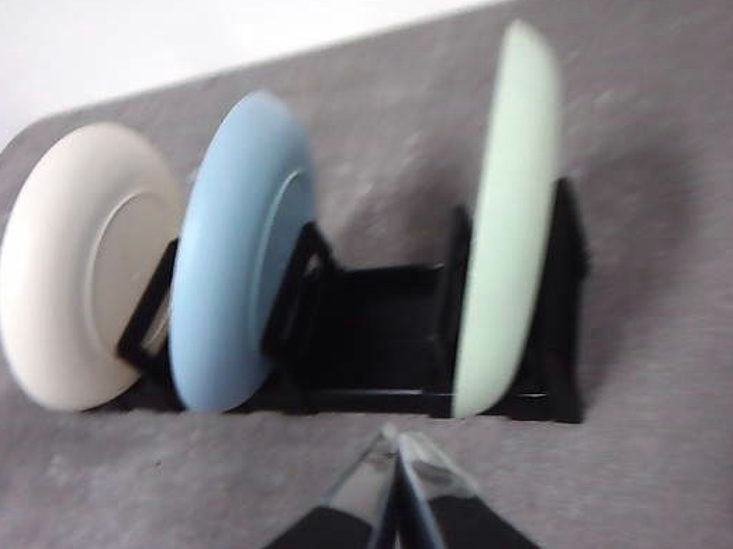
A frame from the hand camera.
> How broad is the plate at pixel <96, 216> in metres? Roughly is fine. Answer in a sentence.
I'd say 0.10 meters.
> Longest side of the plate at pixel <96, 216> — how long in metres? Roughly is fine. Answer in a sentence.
It comes to about 0.19 meters.
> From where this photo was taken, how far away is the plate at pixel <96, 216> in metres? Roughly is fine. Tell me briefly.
Approximately 0.41 meters.
